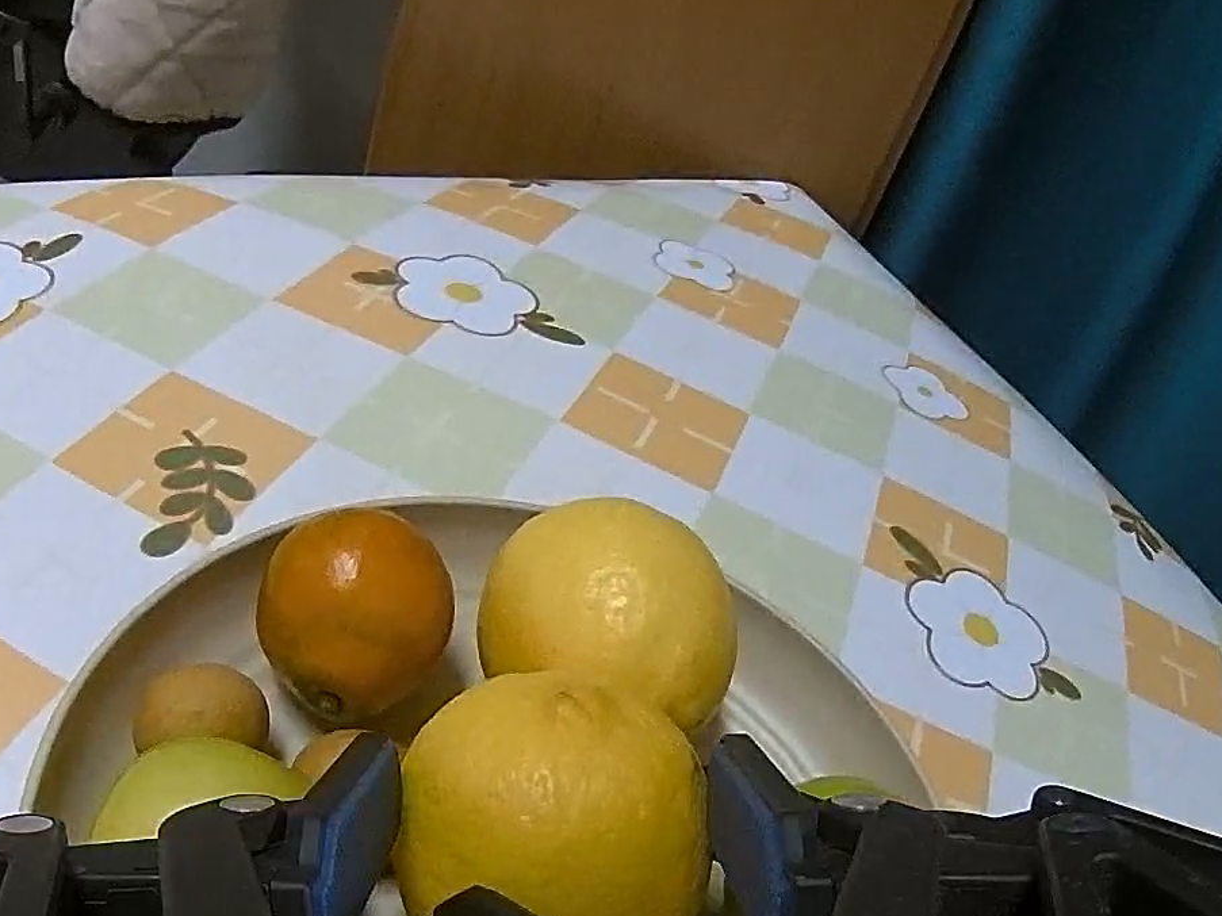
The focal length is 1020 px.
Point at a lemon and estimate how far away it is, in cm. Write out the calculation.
Position in the image: (613, 590)
Opposite edges: (490, 567), (737, 639)
Apparent span = √((737 − 490)² + (639 − 567)²) = 257 px
Physical span ≈ 5.5 cm
Depth = focal length × physical span ÷ apparent span = 1020 × 5.5 ÷ 257 = 21.8 cm
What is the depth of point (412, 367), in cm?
33.6
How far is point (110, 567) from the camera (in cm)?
24.2
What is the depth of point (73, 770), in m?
0.18
